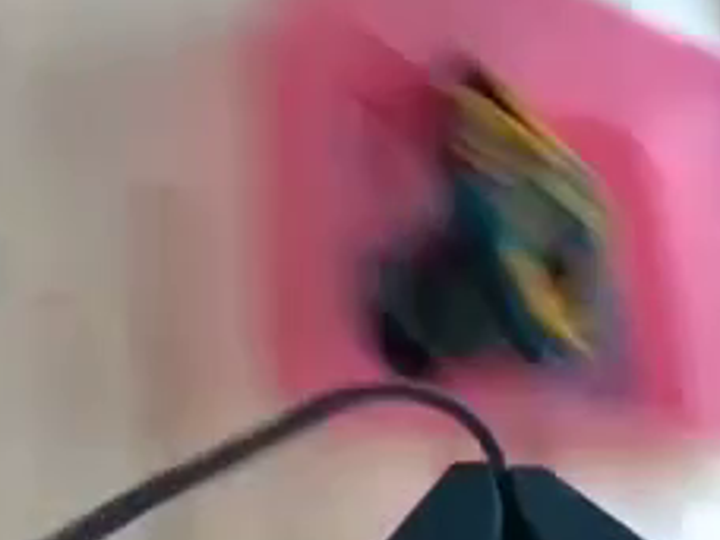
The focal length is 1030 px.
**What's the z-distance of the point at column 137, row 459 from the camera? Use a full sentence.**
The camera sees the point at column 137, row 459 at a depth of 32.9 cm.

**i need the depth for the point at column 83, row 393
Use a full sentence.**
Relative to the camera, the point at column 83, row 393 sits at a depth of 32.7 cm.

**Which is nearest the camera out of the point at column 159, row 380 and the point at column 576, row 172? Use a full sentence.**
In this photo, of the point at column 159, row 380 and the point at column 576, row 172, the one closer to the camera is the point at column 159, row 380.

